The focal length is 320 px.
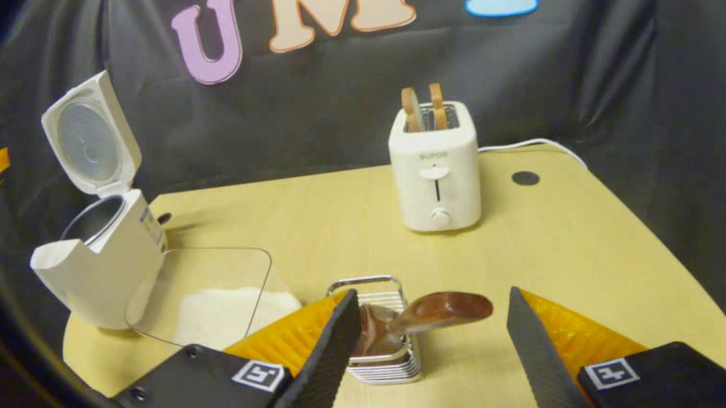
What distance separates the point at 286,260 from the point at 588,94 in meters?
0.748

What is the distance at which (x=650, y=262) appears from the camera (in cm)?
26.8

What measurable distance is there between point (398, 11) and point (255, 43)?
376 mm

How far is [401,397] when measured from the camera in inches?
9.81

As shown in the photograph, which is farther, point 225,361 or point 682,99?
point 682,99

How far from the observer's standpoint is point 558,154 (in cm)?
57.1

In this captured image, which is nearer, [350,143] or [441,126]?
[441,126]

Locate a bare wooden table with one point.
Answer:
(591,270)

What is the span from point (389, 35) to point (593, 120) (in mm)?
541

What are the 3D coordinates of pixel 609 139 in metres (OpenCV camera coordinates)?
(0.599, -0.172, 0.562)

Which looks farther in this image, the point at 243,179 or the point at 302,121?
the point at 243,179

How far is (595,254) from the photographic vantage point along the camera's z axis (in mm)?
325

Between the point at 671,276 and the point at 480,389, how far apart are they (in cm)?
29.6

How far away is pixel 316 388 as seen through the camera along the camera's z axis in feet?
0.275

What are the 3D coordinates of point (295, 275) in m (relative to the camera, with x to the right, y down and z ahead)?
(-0.106, 0.123, 0.452)

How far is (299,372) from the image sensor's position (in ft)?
0.277

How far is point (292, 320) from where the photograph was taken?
0.121 m

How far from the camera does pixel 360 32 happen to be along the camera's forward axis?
60.9cm
